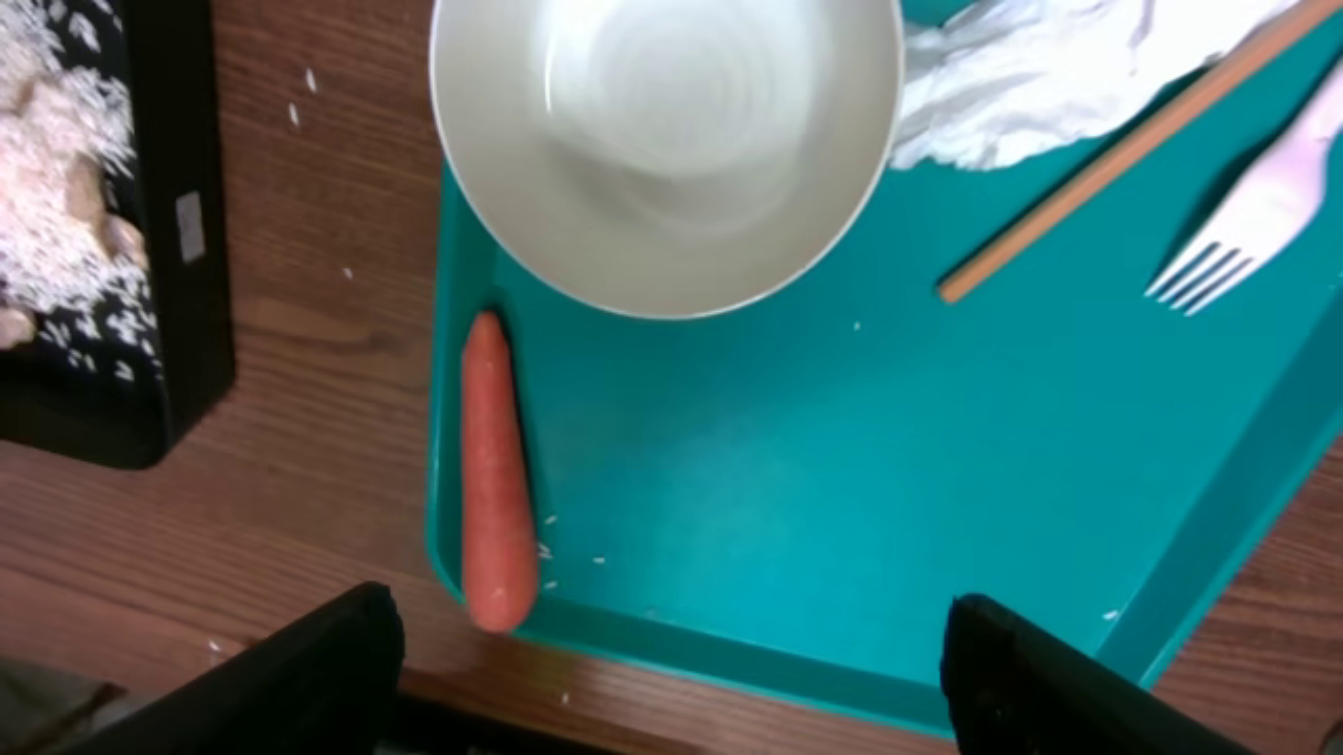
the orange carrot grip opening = 0.9in
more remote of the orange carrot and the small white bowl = the orange carrot
